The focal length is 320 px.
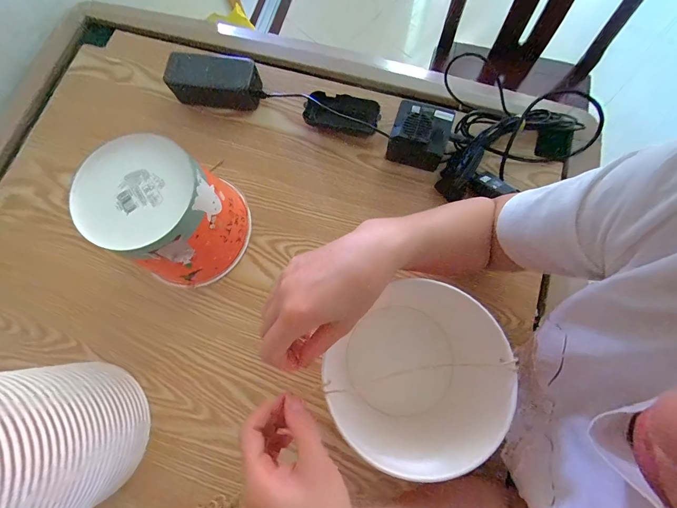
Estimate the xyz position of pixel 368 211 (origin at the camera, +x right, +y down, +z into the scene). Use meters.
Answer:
(0.042, -0.061, 0.451)

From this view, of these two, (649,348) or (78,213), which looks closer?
(649,348)

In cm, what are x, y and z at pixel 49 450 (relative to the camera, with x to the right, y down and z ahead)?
(-28.3, 19.3, 31.2)

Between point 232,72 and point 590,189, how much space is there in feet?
1.531

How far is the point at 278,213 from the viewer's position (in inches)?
17.87

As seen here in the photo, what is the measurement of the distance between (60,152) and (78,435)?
407 millimetres

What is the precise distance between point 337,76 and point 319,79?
30mm

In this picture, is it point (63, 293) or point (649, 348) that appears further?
point (63, 293)

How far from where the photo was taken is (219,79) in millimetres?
467

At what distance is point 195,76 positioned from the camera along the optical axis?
18.33 inches

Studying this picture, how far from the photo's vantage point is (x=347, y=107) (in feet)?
1.527

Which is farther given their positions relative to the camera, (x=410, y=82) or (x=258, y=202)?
(x=410, y=82)

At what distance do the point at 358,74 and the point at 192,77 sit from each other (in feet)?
0.820

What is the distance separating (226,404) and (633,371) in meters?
0.404

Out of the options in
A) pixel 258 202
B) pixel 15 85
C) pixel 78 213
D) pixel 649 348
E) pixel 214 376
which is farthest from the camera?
pixel 15 85

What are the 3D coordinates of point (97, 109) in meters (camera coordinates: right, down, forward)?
(-0.382, -0.228, 0.503)

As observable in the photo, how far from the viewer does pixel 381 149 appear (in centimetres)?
46.0

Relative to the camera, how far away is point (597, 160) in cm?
51.5

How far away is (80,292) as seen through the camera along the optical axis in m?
0.433

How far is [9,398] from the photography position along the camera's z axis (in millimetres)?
305

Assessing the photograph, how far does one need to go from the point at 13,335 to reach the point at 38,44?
20.31 inches

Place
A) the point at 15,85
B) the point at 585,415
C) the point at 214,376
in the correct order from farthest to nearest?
the point at 15,85 → the point at 214,376 → the point at 585,415

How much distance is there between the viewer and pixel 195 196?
0.326m
